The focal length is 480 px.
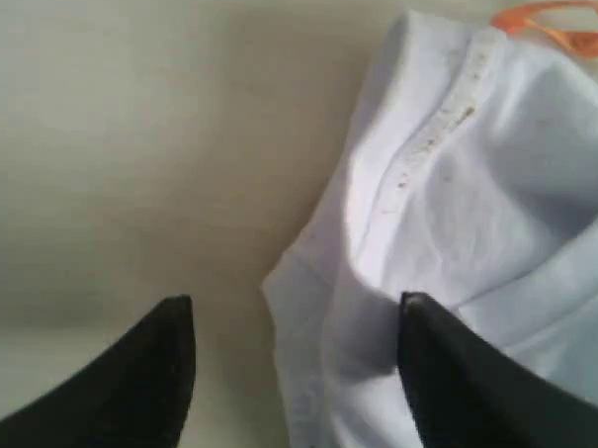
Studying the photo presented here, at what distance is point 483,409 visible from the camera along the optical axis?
75 millimetres

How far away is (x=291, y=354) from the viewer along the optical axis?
0.15m

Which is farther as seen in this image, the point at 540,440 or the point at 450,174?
the point at 450,174

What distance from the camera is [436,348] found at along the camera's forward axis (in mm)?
95

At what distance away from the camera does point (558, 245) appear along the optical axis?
6.01 inches

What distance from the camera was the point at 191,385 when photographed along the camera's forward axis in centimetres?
11.5

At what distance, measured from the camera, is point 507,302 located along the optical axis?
0.500 ft

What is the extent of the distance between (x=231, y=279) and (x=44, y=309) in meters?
0.05

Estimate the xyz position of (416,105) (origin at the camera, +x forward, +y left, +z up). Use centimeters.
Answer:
(13.0, -3.1, 3.2)

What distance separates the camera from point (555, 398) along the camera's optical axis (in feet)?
0.24

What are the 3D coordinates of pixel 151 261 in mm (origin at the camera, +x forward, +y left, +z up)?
(142, 43, -11)

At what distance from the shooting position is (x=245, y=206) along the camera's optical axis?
0.15 m

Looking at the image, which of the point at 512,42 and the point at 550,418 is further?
the point at 512,42

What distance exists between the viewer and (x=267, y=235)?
150 mm

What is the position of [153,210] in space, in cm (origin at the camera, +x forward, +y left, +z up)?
(14.2, 4.3, 0.4)

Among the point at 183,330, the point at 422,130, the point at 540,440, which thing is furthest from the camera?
the point at 422,130

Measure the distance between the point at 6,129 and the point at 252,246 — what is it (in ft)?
0.25

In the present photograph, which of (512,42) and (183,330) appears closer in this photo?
(183,330)

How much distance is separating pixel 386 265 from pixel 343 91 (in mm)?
56

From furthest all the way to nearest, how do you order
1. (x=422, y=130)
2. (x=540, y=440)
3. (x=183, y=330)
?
(x=422, y=130) > (x=183, y=330) > (x=540, y=440)

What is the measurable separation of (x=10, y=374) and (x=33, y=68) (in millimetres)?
84

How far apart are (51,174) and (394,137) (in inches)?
3.76

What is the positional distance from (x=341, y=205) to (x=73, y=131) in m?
0.08
